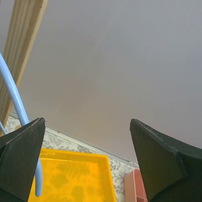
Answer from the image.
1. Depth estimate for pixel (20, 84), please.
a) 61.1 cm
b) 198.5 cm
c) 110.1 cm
a
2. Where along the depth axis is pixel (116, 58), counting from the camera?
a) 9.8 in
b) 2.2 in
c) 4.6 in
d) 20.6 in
d
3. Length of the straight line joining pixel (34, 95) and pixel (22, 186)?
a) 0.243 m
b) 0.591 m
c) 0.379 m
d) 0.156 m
b
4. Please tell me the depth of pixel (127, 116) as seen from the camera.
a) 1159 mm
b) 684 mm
b
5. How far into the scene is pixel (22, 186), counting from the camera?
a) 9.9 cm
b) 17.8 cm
a
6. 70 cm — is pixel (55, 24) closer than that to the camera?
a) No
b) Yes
b
